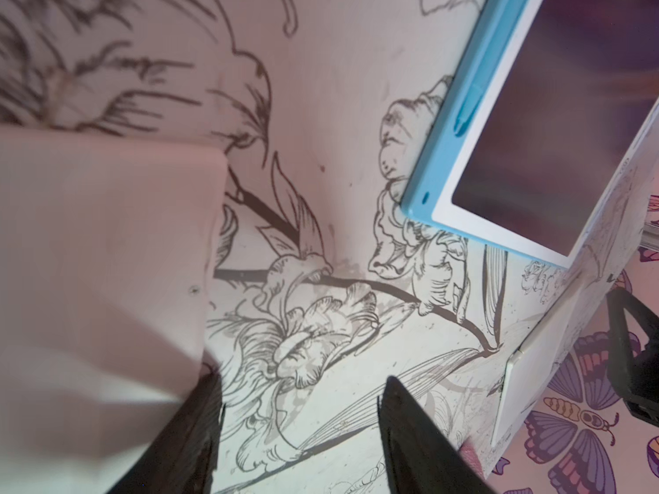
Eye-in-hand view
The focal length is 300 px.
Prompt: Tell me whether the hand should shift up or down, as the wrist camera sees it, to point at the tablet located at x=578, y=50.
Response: Up.

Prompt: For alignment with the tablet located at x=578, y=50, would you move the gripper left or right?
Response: Right.

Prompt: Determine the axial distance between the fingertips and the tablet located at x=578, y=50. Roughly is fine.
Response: 0.09 meters.

